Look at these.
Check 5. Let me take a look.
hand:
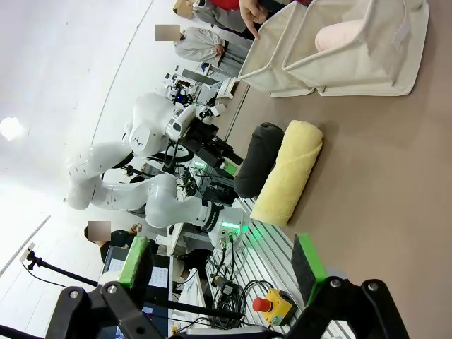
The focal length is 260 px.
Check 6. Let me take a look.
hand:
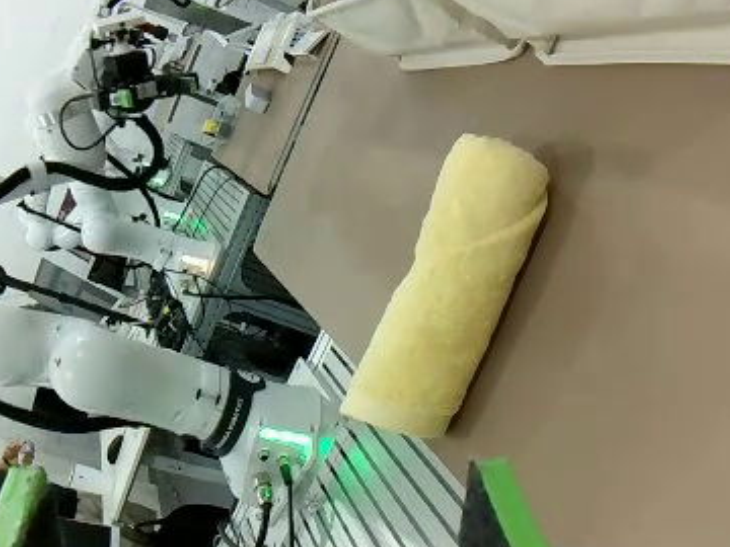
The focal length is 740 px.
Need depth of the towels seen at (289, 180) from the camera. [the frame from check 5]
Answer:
about 48.5 cm
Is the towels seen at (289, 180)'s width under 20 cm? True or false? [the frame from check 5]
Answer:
true
